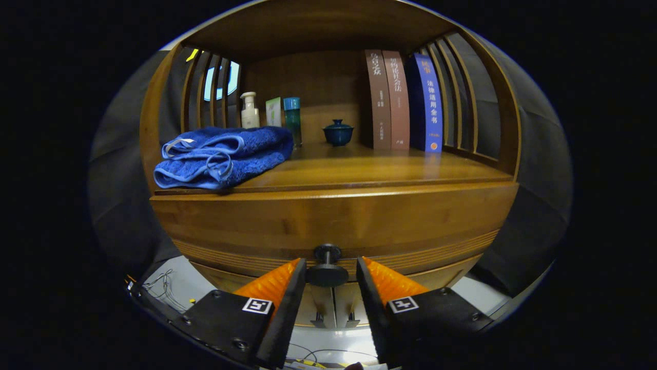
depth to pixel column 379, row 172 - 0.16 m
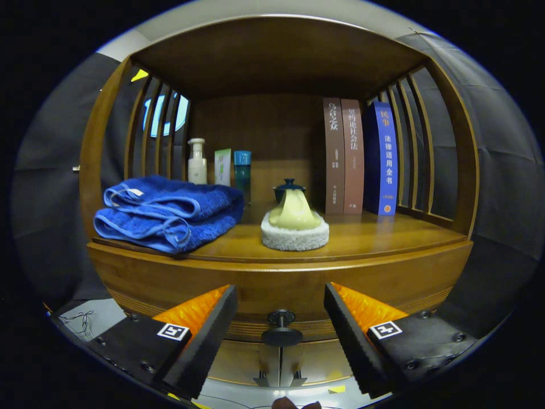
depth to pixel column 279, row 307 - 0.15 m
